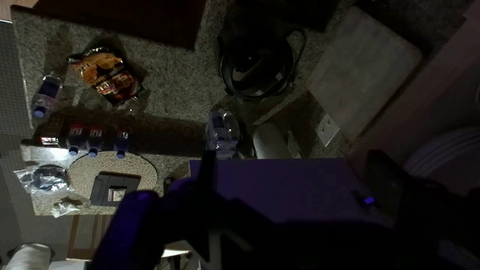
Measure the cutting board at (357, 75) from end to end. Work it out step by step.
Actual size ≈ 36.4 cm
Edges: (330, 115), (389, 29)
Apparent size = sqrt((389 - 330)^2 + (115 - 29)^2) = 104 px
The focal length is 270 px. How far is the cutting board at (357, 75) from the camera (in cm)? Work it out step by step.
Distance = focal length * actual size / apparent size = 270 * 36.4 / 104 = 94.5 cm
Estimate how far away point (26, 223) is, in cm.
285.8
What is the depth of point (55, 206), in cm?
130.7
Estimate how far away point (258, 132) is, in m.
1.375
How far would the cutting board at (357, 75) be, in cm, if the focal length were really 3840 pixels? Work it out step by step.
Distance = focal length * actual size / apparent size = 3840 * 36.4 / 104 = 1344.0 cm
